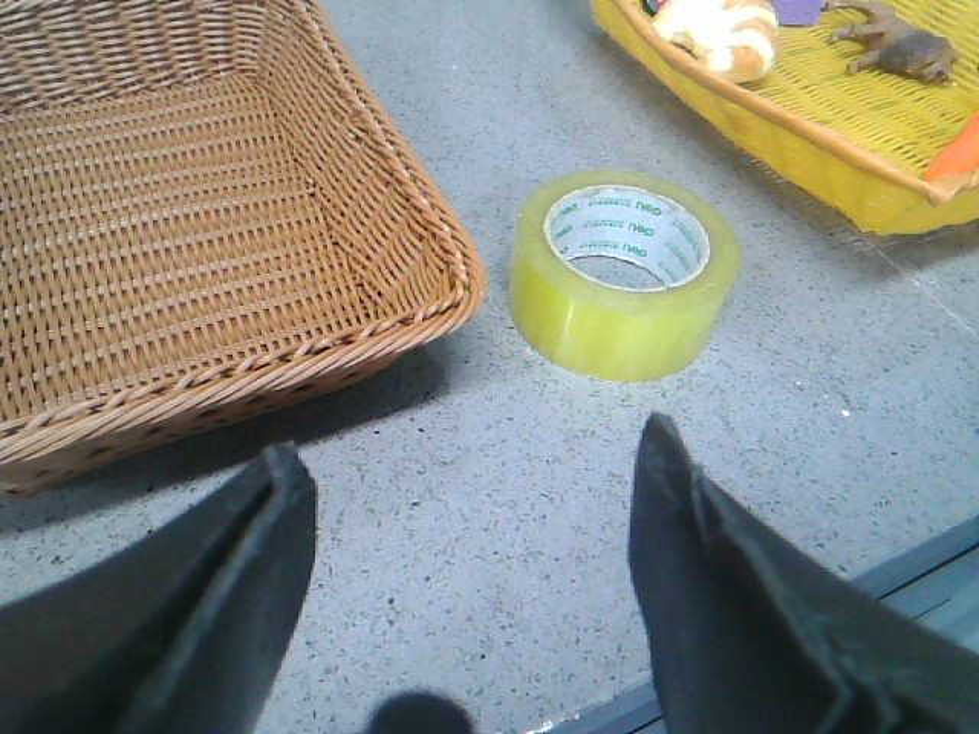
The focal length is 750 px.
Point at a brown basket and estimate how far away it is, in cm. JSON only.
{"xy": [230, 243], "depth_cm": 39.4}
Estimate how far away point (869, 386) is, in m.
0.38
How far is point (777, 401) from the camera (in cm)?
36.5
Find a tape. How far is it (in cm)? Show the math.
Position in the image: (606, 329)
Edge pixels: (518, 241), (720, 308)
Size in pixels = sqrt((720 - 518)^2 + (308 - 241)^2) = 213 px
Real size ≈ 10.0 cm
Depth = focal length * real size / size in pixels = 750 * 10.0 / 213 = 35.2 cm
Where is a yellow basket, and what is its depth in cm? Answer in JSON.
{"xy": [854, 115], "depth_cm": 53.4}
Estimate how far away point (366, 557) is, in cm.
29.6
